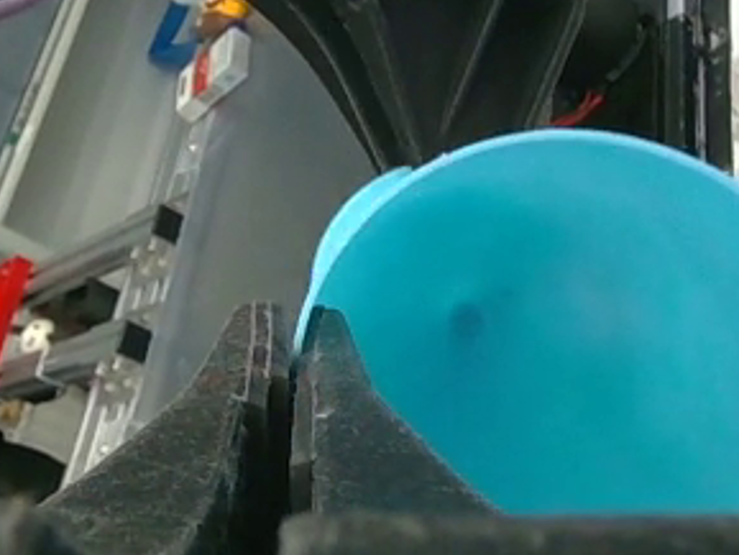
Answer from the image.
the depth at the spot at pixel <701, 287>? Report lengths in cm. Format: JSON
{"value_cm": 16}
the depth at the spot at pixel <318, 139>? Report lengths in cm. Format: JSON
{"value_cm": 80}
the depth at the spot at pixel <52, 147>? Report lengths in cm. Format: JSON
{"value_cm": 246}
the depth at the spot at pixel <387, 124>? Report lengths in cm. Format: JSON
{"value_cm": 28}
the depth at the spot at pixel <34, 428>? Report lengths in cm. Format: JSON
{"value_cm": 105}
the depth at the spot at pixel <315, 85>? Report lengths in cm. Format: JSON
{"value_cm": 84}
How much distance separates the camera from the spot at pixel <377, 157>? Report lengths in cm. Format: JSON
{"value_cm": 29}
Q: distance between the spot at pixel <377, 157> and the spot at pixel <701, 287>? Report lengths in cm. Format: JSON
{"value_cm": 14}
